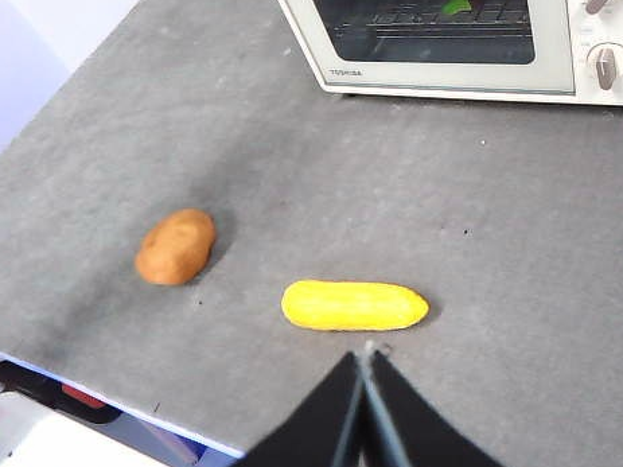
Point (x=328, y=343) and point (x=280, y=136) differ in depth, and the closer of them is point (x=328, y=343).
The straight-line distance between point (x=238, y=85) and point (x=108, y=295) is 13 inches.
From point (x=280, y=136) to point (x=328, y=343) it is 12 inches.
